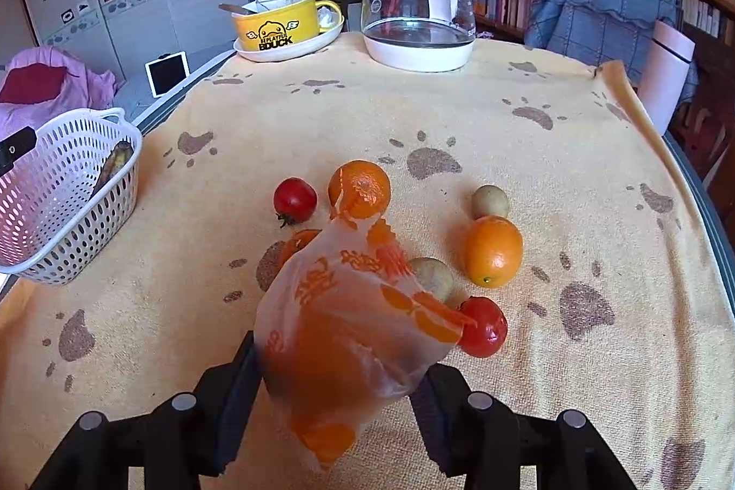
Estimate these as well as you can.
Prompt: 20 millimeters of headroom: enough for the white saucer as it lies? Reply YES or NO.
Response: NO.

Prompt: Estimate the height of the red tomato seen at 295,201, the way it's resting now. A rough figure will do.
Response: About 24 millimeters.

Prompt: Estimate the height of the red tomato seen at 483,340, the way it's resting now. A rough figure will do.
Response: About 22 millimeters.

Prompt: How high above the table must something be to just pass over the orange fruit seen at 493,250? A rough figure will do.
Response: About 31 millimeters.

